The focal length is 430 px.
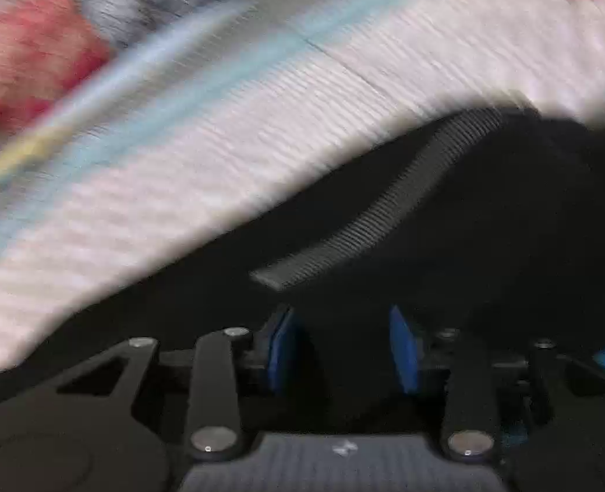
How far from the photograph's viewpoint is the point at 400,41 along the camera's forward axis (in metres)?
0.357

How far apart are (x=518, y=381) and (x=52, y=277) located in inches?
13.63

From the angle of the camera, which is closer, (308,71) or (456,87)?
(456,87)

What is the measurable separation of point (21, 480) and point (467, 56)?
0.361 meters

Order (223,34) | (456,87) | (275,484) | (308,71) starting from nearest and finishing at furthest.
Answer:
(275,484), (456,87), (308,71), (223,34)

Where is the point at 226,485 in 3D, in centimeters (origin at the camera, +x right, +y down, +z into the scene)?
(-1.0, 3.1, 4.9)

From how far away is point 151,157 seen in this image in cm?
36.7

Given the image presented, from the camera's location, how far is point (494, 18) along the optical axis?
33.3cm

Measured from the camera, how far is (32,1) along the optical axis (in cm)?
56.9

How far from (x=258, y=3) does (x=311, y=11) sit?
119 millimetres

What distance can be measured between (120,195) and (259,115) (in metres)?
0.136

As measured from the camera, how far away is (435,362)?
0.277 feet

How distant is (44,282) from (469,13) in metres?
0.454

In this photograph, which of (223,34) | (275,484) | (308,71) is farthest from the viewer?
(223,34)

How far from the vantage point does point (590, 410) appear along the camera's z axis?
0.182 ft

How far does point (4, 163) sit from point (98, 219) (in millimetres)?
324

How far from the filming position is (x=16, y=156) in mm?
511

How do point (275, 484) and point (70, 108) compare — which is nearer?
point (275, 484)

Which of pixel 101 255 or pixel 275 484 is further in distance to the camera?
pixel 101 255

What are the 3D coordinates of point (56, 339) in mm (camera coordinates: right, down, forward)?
(-125, 49, 192)

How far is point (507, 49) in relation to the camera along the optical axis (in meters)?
0.294

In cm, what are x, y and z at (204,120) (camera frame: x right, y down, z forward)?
(-9.1, -11.2, 37.8)

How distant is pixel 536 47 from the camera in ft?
0.928
